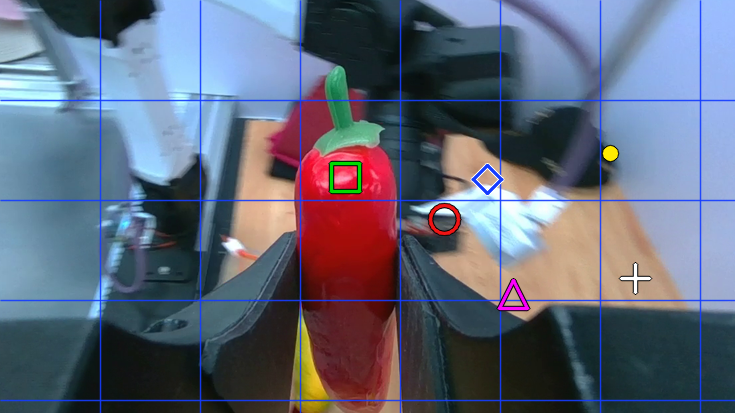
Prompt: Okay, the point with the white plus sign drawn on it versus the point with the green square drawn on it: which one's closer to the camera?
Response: The point with the green square drawn on it.

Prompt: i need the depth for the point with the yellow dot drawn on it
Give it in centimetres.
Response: 84.5 centimeters.

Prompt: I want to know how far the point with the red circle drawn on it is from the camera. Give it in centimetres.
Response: 30.3 centimeters.

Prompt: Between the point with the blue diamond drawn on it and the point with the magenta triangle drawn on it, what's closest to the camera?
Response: The point with the magenta triangle drawn on it.

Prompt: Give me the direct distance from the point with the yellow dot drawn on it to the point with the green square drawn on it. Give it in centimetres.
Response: 87.4 centimeters.

